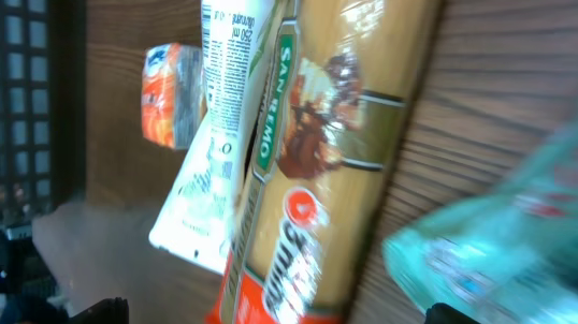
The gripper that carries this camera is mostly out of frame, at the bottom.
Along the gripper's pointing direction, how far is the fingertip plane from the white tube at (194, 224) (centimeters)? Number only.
13.4
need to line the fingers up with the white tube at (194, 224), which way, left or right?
left
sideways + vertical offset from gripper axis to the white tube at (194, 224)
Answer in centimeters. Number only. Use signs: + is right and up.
[-5.6, -4.7]
